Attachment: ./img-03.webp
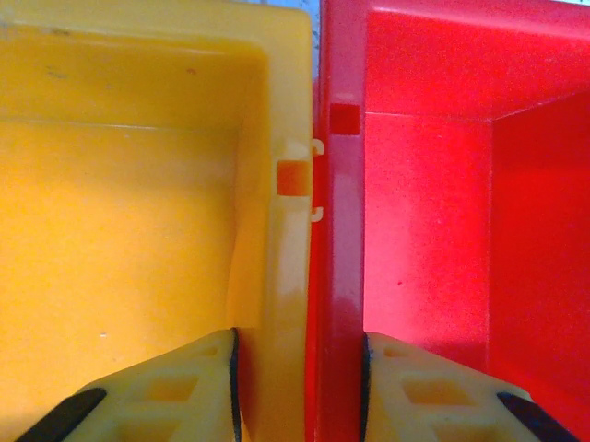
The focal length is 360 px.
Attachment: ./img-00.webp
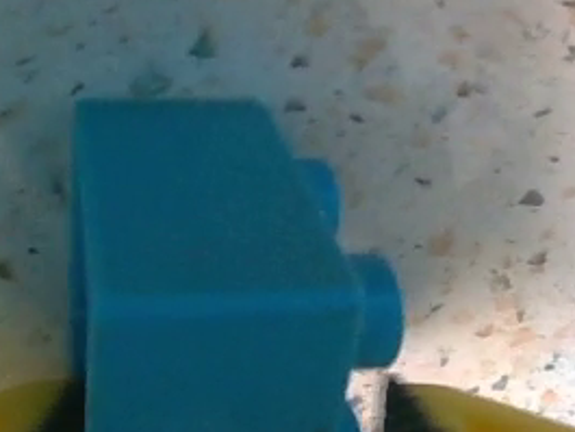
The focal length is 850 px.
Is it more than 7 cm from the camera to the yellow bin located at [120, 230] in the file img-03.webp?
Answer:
Yep
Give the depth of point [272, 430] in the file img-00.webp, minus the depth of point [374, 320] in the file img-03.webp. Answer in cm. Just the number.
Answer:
-9.9
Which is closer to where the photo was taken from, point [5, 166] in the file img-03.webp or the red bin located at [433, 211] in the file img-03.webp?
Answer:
point [5, 166] in the file img-03.webp
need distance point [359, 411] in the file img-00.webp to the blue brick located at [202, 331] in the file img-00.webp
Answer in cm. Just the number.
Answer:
5.9
